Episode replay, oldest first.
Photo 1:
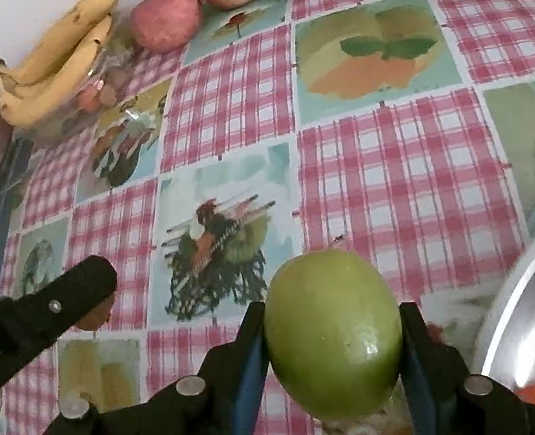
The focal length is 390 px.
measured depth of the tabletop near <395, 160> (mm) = 218
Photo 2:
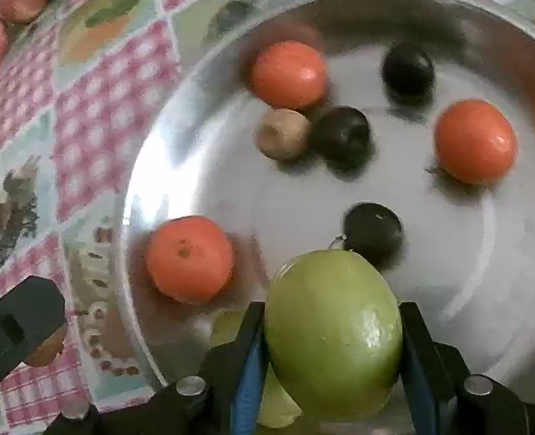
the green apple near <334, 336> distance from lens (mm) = 90
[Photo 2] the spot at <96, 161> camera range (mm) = 247
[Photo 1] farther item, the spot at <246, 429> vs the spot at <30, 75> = spot at <30, 75>
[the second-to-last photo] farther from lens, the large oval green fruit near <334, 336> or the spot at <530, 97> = spot at <530, 97>
